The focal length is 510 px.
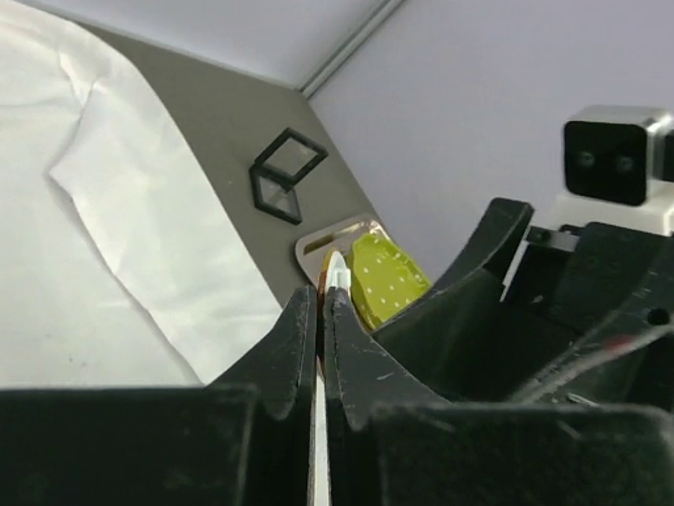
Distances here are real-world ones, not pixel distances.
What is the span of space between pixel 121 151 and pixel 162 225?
0.083 m

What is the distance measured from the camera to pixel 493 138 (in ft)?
2.608

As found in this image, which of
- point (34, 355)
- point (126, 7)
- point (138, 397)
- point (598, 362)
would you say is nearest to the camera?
point (138, 397)

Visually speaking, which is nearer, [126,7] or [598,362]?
[598,362]

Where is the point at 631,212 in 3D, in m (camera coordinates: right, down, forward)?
(0.139, -0.019, 0.245)

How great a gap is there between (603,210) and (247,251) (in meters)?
0.381

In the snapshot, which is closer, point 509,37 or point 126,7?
point 126,7

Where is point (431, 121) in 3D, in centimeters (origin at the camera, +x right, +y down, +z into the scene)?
(15.5, -21.7, 84.6)

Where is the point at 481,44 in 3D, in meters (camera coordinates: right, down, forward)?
(0.225, -0.326, 0.795)

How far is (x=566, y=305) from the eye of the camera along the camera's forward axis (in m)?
0.232

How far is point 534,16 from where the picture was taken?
0.751 m

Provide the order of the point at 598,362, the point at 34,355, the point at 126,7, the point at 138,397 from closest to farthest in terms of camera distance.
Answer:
the point at 138,397, the point at 598,362, the point at 34,355, the point at 126,7

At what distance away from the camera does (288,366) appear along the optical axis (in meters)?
0.089

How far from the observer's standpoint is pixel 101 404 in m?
0.034

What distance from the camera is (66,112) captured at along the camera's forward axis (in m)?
0.466

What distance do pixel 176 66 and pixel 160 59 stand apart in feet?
0.079

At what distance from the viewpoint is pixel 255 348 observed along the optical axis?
0.098 meters

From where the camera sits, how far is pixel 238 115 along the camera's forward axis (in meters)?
0.715

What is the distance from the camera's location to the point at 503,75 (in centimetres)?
77.9

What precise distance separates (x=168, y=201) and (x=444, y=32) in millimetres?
562

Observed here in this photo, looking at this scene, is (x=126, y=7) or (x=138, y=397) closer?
(x=138, y=397)

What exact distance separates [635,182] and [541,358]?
9.5 cm

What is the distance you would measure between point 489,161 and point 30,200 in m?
0.636
